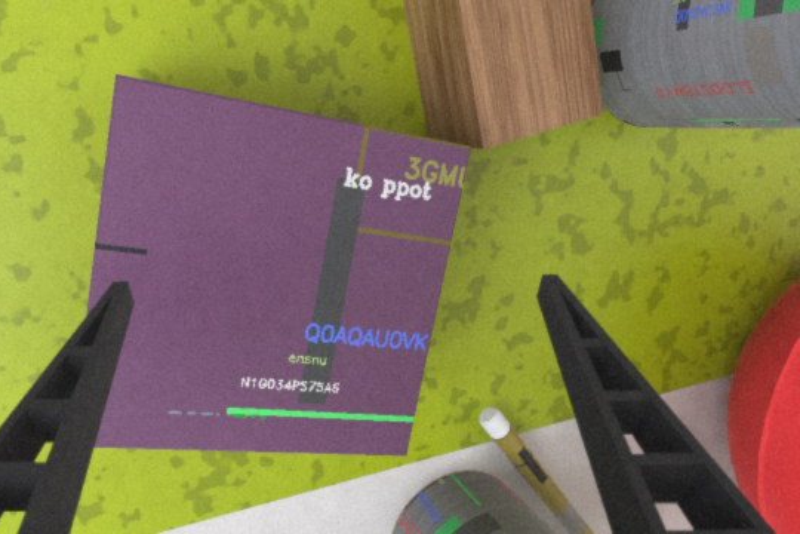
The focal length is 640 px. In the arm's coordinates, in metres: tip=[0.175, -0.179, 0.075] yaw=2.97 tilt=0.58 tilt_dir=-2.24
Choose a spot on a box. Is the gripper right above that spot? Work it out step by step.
Box: at (268, 273)
Going straight down, the gripper lands at: (270, 239)
Gap right in the image ≈ -0.001 m
Gap up in the image ≈ -0.010 m
Image right, in the arm's axes = (cos(yaw), sin(yaw)) = (cos(2.97), sin(2.97)) = (-0.985, 0.171)
Image up, in the arm's axes = (-sin(yaw), cos(yaw)) = (-0.171, -0.985)
Move = gap right × image right + gap up × image up = -0.001 × (-0.985, 0.171) + (-0.010) × (-0.171, -0.985) = (0.003, 0.010) m
New position = tip + move = (0.175, -0.179) + (0.003, 0.010) = (0.178, -0.169) m
Length of the move = √(0.003² + 0.010²) = 0.010 m
Lined up (within 0.02 m)? 0.010 < 0.02, so yes
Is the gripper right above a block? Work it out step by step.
Block: at (502, 67)
Going straight down, the gripper lands at: (270, 239)
Gap right in the image ≈ 0.085 m
Gap up in the image ≈ 0.048 m
Image right, in the arm's axes = (cos(yaw), sin(yaw)) = (cos(2.97), sin(2.97)) = (-0.985, 0.171)
Image up, in the arm's axes = (-sin(yaw), cos(yaw)) = (-0.171, -0.985)
Move = gap right × image right + gap up × image up = 0.085 × (-0.985, 0.171) + 0.048 × (-0.171, -0.985) = (-0.092, -0.033) m
New position = tip + move = (0.175, -0.179) + (-0.092, -0.033) = (0.083, -0.212) m
Length of the move = √((-0.092)² + (-0.033)²) = 0.098 m
Lined up (within 0.02 m)? 0.098 ≥ 0.02, so no
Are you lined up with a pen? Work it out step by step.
Pen: at (532, 470)
Going straight down, the gripper lands at: (270, 239)
Gap right in the image ≈ 0.128 m
Gap up in the image ≈ -0.124 m
Image right, in the arm's axes = (cos(yaw), sin(yaw)) = (cos(2.97), sin(2.97)) = (-0.985, 0.171)
Image up, in the arm's axes = (-sin(yaw), cos(yaw)) = (-0.171, -0.985)
Move = gap right × image right + gap up × image up = 0.128 × (-0.985, 0.171) + (-0.124) × (-0.171, -0.985) = (-0.105, 0.144) m
New position = tip + move = (0.175, -0.179) + (-0.105, 0.144) = (0.070, -0.035) m
Length of the move = √((-0.105)² + 0.144²) = 0.178 m
Lined up (within 0.02 m)? 0.178 ≥ 0.02, so no
